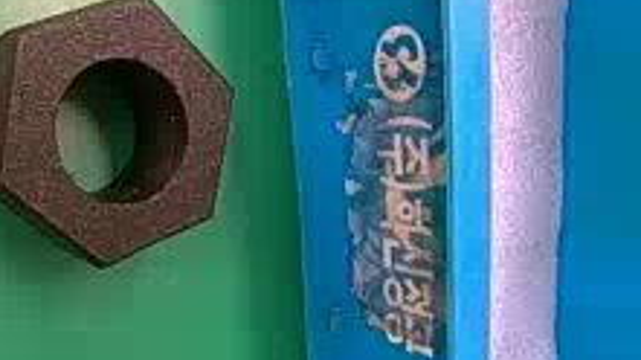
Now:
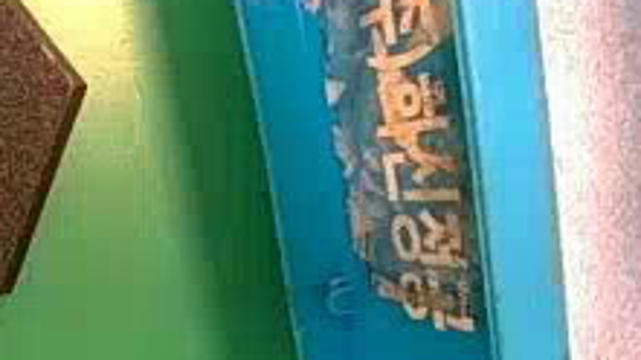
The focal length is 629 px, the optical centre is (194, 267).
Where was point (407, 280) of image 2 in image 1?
[390, 318]
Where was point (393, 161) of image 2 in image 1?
[390, 244]
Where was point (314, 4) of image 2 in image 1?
[344, 128]
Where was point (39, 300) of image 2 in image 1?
[142, 317]
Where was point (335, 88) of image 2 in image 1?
[352, 185]
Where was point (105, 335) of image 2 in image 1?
[182, 341]
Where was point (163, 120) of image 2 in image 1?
[232, 194]
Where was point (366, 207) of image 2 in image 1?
[367, 268]
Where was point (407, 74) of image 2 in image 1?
[407, 196]
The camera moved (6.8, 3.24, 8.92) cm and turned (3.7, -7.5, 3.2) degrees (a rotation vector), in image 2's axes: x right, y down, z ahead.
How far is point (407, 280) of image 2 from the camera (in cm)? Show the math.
In image 1: (390, 318)
Lens distortion: small
Without the rotation = (390, 318) rotated by (-3.7, 7.5, -3.2) degrees = (490, 349)
Parallax in x = 490 − 407 = 83 px
Pixels from centre = 490 − 194 = 296 px
Depth = (focal length × move right − pixels from centre × move ahead) / parallax = (629 × 6.8 − 296 × 8.92) / 83 = (4277.2 − 2640.32) / 83 = 1636.88 / 83 = 19.7 cm
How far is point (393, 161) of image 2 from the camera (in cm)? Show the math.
In image 1: (390, 244)
Lens distortion: small
Without the rotation = (390, 244) rotated by (-3.7, 7.5, -3.2) degrees = (484, 271)
Parallax in y = 271 − 161 = 110 px
Pixels from centre = 271 − 267 = 4 px
Depth = (focal length × move down − pixels from centre × move ahead) / parallax = (629 × 3.24 − 4 × 8.92) / 110 = (2037.96 − 35.68) / 110 = 2002.28 / 110 = 18.2 cm
